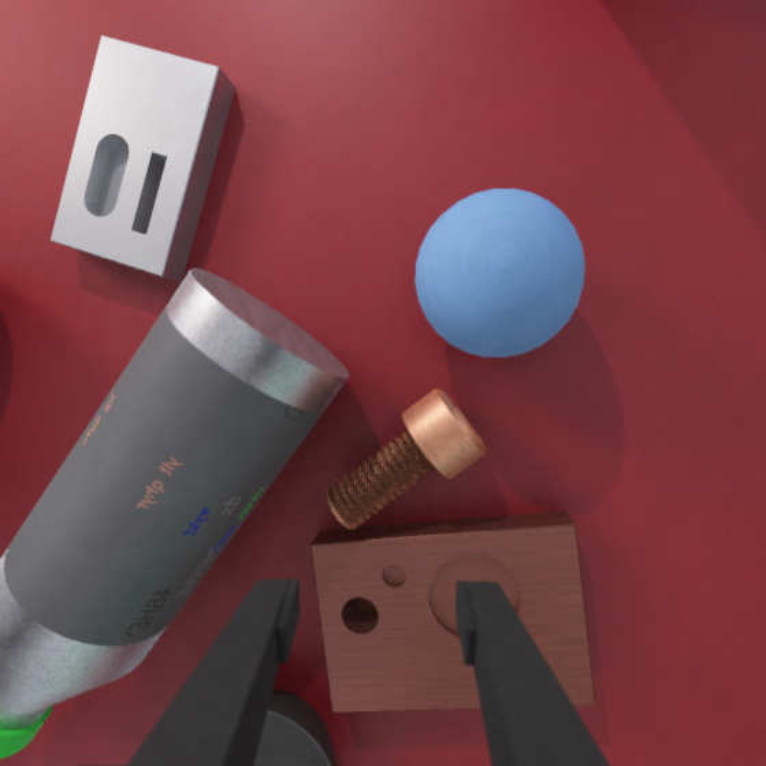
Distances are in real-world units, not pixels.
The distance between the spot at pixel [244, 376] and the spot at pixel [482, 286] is 7.6 cm.
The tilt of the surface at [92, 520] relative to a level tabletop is 3°.
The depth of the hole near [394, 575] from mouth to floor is 0.3 cm.
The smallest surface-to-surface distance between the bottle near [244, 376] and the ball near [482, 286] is 3.5 cm.
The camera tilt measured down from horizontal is 82°.
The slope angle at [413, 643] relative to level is 0°.
